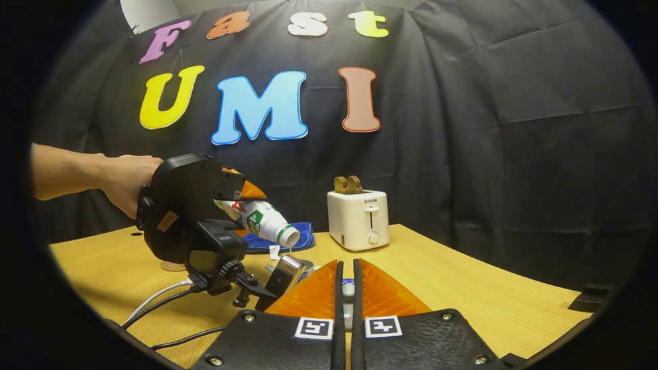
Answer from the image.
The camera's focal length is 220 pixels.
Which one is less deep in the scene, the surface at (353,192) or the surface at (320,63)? the surface at (353,192)
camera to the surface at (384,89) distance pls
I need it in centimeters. ~78 cm
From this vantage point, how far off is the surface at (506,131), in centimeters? ~43 cm
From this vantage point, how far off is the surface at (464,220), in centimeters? ~58 cm
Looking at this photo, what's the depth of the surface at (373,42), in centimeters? ~80 cm
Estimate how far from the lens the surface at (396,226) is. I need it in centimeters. ~69 cm
